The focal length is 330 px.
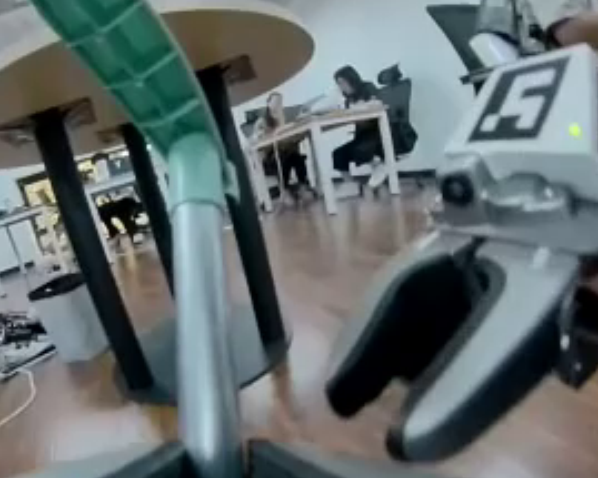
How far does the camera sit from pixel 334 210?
8.817ft

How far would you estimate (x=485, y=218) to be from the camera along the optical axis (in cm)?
16.8

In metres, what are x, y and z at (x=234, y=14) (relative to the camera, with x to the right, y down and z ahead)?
(-0.079, -0.346, 0.466)

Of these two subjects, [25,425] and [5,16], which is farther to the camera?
[5,16]

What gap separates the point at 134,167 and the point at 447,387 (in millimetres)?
1112

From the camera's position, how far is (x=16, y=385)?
31.11 inches

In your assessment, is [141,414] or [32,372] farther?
[32,372]

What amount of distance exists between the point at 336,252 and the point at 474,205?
1.538 meters

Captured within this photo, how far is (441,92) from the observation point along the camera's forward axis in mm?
3129

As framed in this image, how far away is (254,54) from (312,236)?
4.886ft

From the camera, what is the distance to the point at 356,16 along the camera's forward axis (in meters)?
3.541

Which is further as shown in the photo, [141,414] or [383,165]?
[383,165]

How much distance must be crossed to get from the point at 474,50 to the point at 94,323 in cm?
163.2

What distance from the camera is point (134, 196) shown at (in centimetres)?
391.7

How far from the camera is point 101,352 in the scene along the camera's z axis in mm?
976

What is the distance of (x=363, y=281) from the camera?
1.269m

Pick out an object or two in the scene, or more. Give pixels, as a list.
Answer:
- teal grip (110,27)

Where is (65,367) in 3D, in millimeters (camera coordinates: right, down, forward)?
(-773, 439, 888)
